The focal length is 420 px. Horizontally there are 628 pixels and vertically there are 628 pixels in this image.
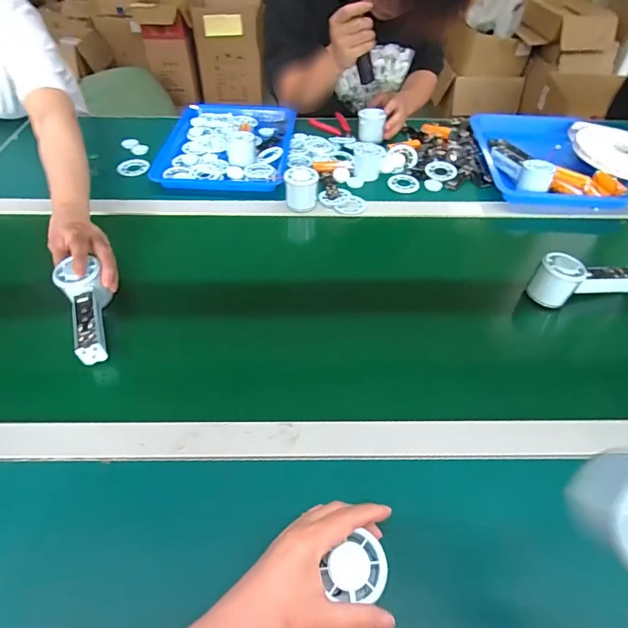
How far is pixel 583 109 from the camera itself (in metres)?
2.001

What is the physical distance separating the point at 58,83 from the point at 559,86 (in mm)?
2322

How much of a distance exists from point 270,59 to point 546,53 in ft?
6.284

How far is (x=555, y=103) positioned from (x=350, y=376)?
2247 millimetres

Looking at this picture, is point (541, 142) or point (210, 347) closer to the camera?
point (210, 347)

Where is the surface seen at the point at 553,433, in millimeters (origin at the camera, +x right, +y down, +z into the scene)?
(262, 131, 458)

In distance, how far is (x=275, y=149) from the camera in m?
0.848

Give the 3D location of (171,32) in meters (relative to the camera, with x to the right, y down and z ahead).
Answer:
(-0.815, -1.607, 2.383)

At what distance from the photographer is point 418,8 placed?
2.640ft

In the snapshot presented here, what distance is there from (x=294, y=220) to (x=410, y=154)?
27.9 cm

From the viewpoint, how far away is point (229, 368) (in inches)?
22.71

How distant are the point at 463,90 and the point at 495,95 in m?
0.177

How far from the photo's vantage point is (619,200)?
775mm

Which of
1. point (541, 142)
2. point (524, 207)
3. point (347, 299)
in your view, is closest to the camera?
point (347, 299)

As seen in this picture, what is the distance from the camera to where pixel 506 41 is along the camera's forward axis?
7.523ft

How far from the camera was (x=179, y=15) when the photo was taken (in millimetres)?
2347

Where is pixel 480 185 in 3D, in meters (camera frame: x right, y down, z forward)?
(0.320, -0.248, 0.804)

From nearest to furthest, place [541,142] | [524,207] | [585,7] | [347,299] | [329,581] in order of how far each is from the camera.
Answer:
[329,581]
[347,299]
[524,207]
[541,142]
[585,7]

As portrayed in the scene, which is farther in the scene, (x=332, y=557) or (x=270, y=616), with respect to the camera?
(x=332, y=557)

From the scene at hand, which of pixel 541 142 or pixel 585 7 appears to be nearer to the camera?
pixel 541 142

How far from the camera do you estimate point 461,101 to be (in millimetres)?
2494

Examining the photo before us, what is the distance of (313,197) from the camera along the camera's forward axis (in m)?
0.734

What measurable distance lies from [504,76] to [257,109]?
79.78 inches
